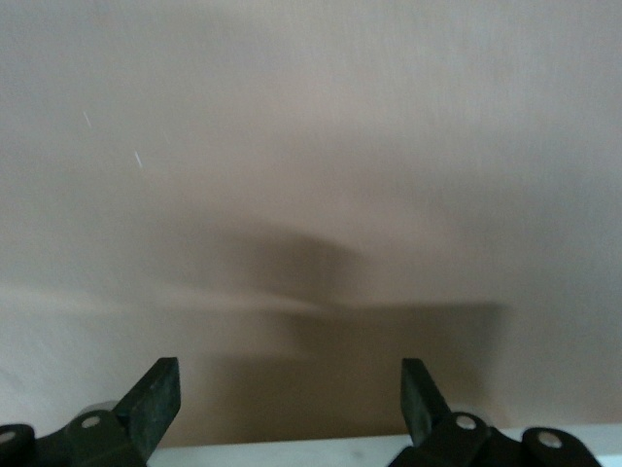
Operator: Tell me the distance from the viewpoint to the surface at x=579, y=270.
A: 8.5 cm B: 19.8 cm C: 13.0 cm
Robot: B
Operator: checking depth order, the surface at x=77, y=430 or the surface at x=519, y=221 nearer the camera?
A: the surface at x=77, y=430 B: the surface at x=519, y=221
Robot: A
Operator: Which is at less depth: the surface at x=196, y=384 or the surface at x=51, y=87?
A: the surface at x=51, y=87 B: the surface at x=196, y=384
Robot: A
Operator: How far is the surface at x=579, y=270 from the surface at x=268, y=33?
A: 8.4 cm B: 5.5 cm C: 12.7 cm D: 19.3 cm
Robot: D
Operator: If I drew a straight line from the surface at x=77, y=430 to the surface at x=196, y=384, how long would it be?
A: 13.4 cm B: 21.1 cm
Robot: A
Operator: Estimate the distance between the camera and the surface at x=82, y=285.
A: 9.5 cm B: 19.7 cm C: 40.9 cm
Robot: B
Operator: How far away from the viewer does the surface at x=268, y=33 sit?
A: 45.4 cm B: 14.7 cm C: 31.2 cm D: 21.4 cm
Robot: B
